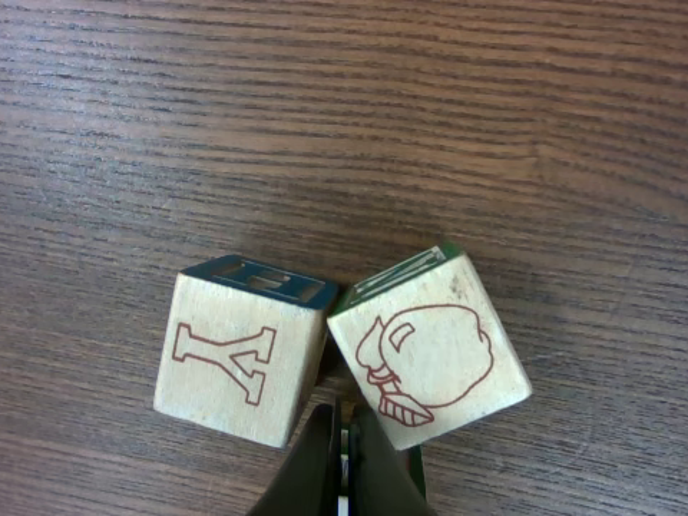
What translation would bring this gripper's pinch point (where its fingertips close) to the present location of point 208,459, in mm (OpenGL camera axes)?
(-37, -21, -34)

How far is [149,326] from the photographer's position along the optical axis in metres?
0.12

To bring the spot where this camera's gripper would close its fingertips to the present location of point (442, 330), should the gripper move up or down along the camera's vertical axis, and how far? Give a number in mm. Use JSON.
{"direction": "up", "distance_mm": 21}

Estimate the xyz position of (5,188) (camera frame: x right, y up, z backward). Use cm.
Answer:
(-9.1, 1.9, -12.4)

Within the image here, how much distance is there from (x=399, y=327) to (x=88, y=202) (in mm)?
90

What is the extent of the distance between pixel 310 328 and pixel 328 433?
0.02 metres

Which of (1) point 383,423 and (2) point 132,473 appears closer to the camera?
(1) point 383,423

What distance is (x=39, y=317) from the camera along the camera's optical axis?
128mm

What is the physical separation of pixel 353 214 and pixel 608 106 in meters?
0.06

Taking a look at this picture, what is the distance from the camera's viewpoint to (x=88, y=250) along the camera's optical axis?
4.88 inches

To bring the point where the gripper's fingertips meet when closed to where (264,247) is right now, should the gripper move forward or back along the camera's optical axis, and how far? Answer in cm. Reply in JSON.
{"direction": "forward", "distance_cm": 2.4}

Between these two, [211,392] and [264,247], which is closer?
[211,392]

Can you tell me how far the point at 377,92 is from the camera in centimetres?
11.0

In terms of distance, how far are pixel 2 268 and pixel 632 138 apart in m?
0.17

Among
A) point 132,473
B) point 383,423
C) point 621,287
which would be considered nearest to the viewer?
point 383,423

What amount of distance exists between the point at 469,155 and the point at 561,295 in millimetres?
40

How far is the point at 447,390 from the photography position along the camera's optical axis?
8.7cm

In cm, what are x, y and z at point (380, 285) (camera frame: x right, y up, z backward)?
(0.7, -0.6, -9.5)

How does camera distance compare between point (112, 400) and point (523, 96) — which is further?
point (112, 400)

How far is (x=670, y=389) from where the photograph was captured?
0.11 metres

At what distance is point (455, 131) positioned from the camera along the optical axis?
0.359 feet

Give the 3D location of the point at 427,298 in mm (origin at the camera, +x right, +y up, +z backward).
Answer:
(15, -7, -85)

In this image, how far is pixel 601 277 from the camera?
0.362 ft

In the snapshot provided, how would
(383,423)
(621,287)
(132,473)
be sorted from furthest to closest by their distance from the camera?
(132,473) > (621,287) > (383,423)

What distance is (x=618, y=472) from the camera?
0.12 meters

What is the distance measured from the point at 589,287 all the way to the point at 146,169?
114 mm

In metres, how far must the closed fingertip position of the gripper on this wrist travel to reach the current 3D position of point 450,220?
0.05
